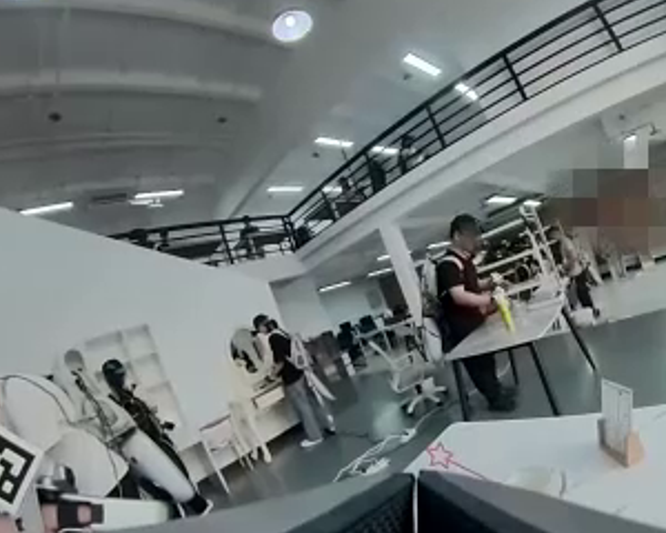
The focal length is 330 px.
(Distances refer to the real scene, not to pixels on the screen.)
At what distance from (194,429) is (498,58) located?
5586mm

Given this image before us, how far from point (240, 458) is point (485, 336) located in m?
3.151

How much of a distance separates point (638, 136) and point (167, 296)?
270.21 inches

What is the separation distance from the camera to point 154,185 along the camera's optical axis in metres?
8.365

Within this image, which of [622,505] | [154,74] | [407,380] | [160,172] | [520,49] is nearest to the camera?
[622,505]

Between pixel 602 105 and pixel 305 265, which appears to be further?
pixel 305 265

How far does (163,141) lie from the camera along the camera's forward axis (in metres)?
7.237

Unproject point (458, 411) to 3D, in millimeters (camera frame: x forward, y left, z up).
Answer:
(2686, -1095, -1317)

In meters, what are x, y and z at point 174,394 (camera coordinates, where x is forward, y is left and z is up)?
(3.422, 1.738, -1.292)

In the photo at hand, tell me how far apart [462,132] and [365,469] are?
4427 mm

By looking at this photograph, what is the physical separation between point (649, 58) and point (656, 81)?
0.804 ft

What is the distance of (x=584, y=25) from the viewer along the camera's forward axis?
2813mm

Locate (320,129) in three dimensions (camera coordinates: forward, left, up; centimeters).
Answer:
(765.5, 35.0, 309.7)

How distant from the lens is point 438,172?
172.95 inches

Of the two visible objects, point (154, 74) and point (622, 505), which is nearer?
point (622, 505)

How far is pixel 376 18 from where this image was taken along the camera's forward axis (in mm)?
5211

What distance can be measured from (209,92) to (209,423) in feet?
19.482

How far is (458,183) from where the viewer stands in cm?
422.2

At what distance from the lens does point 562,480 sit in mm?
373

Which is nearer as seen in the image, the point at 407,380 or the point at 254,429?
the point at 407,380

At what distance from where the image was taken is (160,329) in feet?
12.112

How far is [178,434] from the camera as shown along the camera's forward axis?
321.1cm

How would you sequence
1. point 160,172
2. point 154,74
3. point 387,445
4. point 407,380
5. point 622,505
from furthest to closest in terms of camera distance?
point 160,172 → point 154,74 → point 407,380 → point 387,445 → point 622,505
